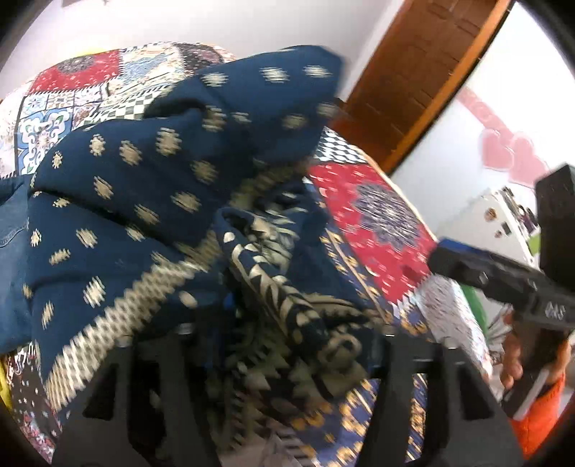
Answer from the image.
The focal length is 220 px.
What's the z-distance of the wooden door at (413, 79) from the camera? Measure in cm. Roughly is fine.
124 cm
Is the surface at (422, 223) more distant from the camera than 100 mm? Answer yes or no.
Yes
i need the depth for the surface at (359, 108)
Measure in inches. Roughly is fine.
70 in
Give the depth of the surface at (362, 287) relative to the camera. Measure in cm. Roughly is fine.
20 cm
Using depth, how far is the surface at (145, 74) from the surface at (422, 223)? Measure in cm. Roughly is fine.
53 cm
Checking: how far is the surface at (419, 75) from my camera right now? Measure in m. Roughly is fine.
1.17 m
